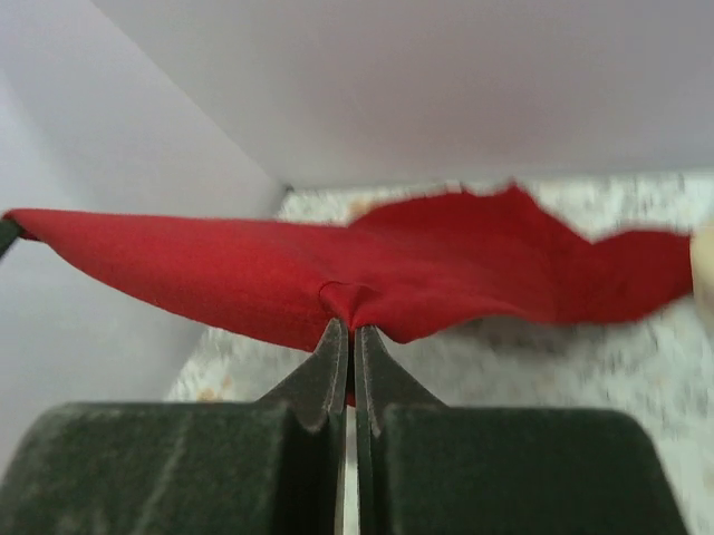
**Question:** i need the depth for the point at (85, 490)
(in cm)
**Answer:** 3.0

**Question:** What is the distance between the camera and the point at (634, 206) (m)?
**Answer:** 0.504

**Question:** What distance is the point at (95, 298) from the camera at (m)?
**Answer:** 0.799

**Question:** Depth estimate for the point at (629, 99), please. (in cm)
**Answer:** 49.9

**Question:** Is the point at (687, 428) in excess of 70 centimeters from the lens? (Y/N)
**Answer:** N

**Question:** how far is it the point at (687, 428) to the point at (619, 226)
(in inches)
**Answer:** 8.9

